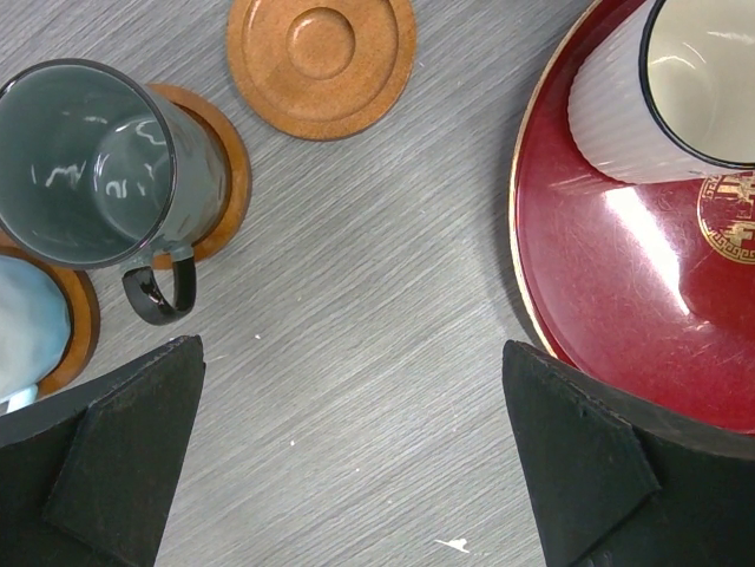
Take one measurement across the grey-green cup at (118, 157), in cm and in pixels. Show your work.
Real size ≈ 8.7 cm
Endpoints: (57, 264), (156, 93)
Size in pixels = √((156 - 57)² + (264 - 93)²) = 198 px
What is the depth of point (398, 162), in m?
0.31
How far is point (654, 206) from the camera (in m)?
0.30
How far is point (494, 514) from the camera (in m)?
0.33
